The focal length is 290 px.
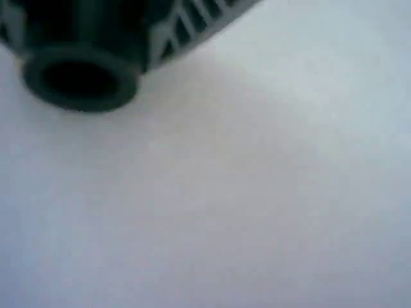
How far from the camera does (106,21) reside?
0.07 meters
